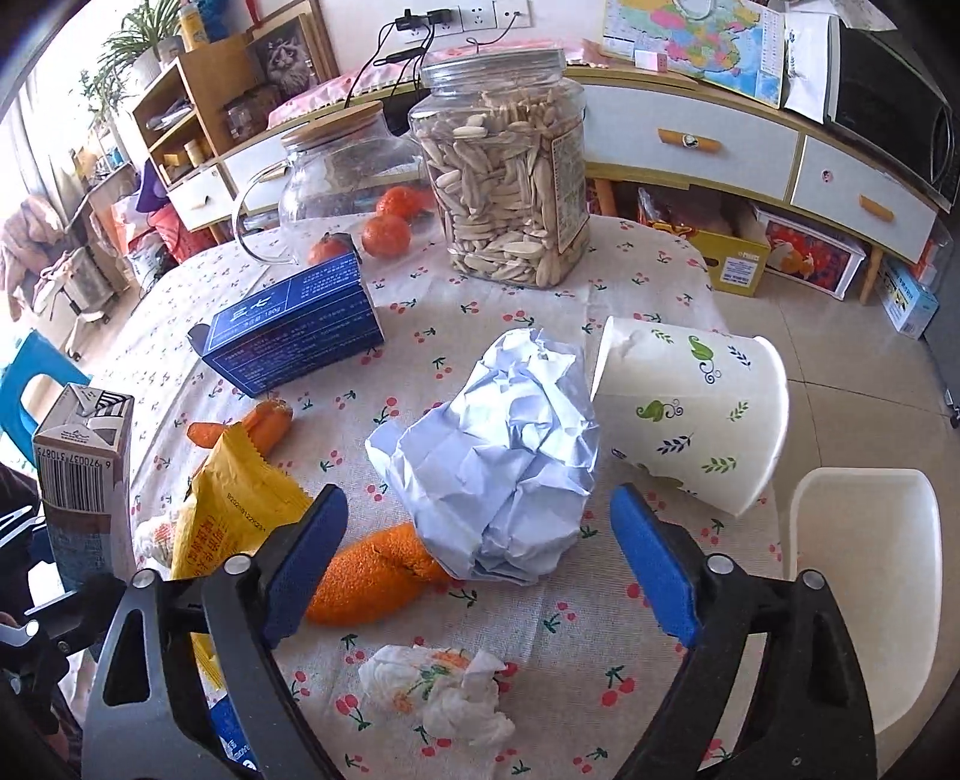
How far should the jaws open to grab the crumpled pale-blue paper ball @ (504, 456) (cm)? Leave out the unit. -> 6.1
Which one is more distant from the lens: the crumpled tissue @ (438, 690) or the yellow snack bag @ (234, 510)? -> yellow snack bag
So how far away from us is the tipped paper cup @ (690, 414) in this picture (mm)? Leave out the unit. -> 120
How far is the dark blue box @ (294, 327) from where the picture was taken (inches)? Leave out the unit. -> 7.3
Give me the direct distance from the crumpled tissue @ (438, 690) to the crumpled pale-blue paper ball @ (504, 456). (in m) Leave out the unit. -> 0.087
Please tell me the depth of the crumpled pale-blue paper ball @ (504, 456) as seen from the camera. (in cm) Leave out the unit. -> 12.8
